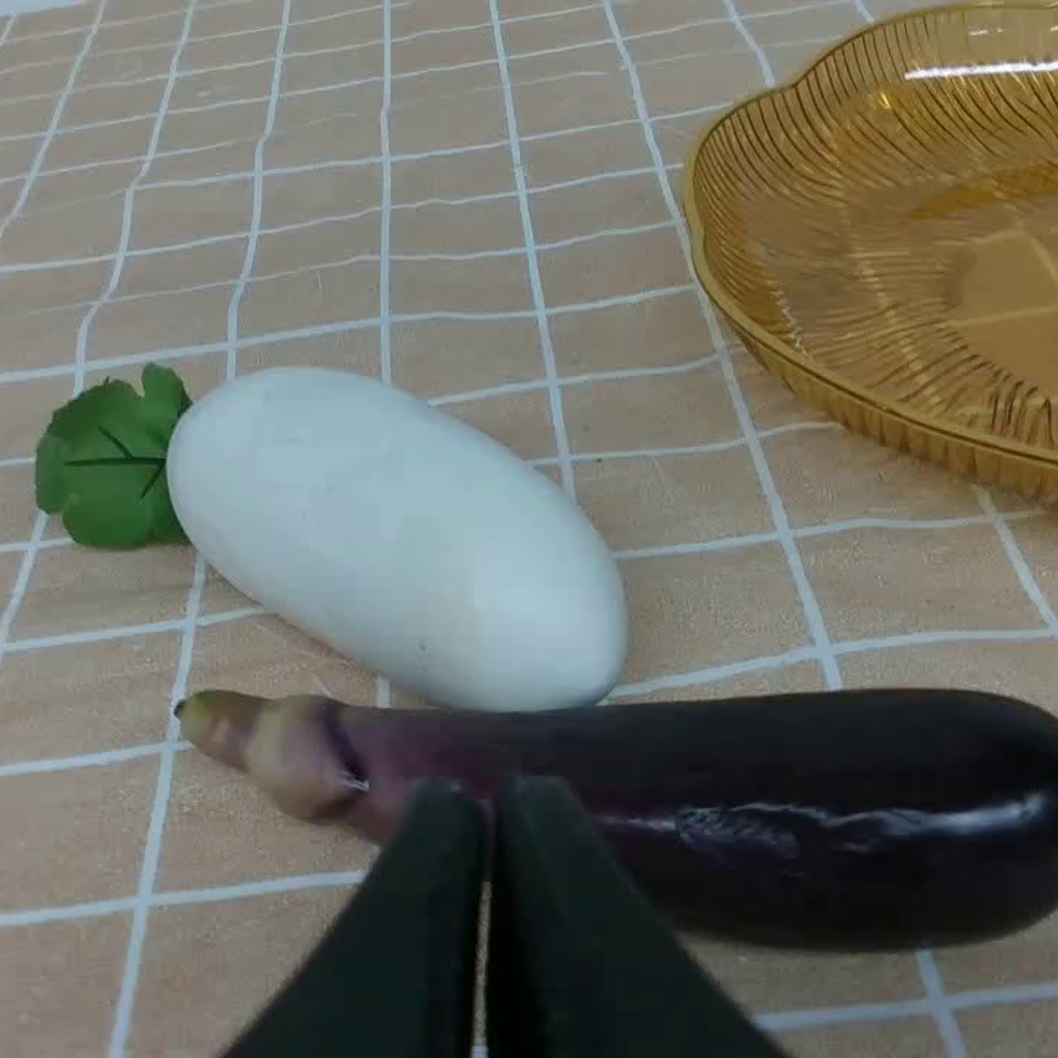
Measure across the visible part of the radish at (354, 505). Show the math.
Actual span ≈ 5.7 cm
Opposite edges: (300, 627), (405, 395)
Span in the image = √((405 - 300)² + (627 - 395)²) = 255 px
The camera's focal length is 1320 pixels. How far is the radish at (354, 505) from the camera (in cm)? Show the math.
Distance = focal length · actual span / span in the image = 1320 · 5.7 / 255 = 29.5 cm
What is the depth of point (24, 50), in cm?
63.4
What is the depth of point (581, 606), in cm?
26.4
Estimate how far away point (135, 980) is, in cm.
25.7
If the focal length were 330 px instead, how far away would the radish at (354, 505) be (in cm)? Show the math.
Distance = focal length · actual span / span in the image = 330 · 5.7 / 255 = 7.4 cm
